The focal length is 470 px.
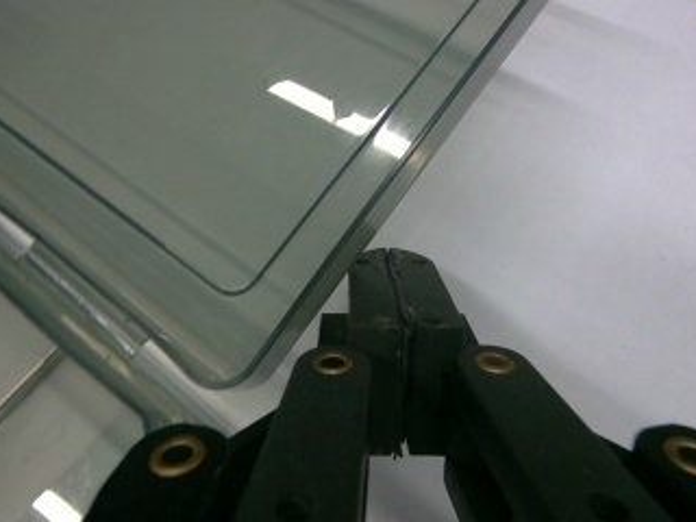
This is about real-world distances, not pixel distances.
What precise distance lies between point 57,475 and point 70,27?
14.4 cm

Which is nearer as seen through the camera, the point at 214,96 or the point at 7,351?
the point at 7,351

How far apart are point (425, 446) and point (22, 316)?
10.4cm

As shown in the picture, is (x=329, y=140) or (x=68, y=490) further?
(x=329, y=140)

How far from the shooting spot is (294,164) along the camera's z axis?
0.13 m

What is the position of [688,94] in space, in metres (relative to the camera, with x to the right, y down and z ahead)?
(0.099, -0.048, 0.136)

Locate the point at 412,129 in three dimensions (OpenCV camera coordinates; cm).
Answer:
(1.9, -3.8, 13.7)

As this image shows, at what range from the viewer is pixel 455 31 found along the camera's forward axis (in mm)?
150

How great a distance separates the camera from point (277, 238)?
0.408ft

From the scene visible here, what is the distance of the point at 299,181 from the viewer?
13.1 cm

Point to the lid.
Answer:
[157,131]

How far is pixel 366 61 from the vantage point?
14.8 centimetres

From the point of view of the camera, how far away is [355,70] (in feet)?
0.48

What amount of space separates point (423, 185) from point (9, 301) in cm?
11.0

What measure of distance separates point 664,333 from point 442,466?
60mm

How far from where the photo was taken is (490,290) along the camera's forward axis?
0.12 meters

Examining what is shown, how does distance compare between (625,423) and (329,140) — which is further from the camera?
(329,140)

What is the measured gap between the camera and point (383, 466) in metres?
0.10
